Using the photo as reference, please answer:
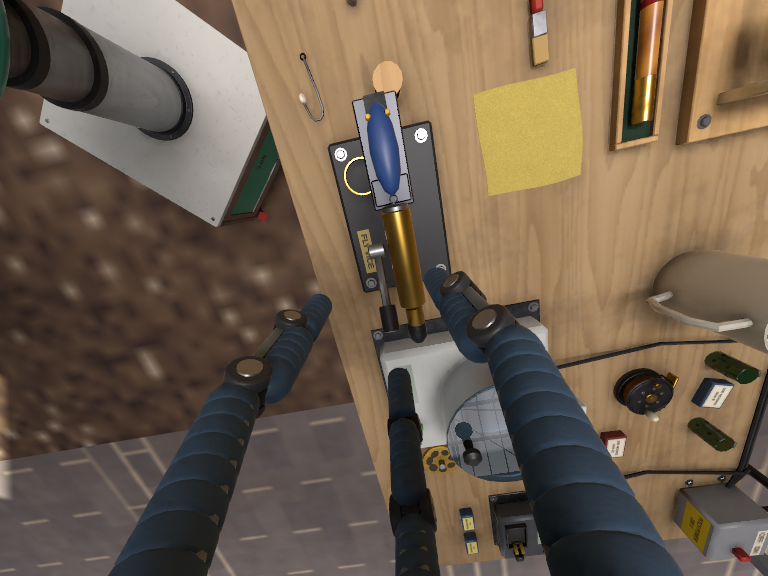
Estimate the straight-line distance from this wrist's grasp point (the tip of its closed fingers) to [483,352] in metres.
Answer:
0.08

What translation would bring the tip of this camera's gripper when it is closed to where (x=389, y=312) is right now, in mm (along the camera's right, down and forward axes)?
(4, -7, 52)

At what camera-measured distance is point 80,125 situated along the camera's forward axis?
77.7cm

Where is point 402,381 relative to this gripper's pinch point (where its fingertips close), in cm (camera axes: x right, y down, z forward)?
(1.1, 3.4, 0.8)

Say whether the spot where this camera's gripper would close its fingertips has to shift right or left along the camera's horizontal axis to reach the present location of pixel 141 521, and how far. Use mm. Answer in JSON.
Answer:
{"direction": "left", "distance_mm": 48}

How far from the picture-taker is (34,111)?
3.424 feet

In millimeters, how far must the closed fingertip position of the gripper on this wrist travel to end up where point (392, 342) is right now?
259

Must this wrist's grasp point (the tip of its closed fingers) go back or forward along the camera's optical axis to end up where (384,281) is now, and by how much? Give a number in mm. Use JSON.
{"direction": "forward", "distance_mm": 60}

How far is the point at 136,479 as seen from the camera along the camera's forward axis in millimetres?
1704

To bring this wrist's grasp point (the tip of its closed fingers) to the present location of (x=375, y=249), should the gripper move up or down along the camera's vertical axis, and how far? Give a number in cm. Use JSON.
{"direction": "up", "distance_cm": 5.9}

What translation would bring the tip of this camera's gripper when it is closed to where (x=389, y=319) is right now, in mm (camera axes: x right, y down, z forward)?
(4, -1, 50)

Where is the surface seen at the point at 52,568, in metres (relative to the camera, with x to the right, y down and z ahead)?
(-2.478, 2.097, 2.021)

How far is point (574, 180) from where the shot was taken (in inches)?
13.90

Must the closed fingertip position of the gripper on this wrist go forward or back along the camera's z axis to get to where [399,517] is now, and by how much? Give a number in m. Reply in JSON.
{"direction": "back", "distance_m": 0.055}

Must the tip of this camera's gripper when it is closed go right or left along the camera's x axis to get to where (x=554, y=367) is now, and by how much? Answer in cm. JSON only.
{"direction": "right", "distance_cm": 4.0}

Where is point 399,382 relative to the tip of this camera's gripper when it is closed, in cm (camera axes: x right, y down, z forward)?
(0.9, 3.4, 0.7)

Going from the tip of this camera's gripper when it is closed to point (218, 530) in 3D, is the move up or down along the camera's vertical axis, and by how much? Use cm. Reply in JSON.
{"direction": "down", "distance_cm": 2.4}

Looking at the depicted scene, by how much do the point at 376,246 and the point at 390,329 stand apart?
0.231ft
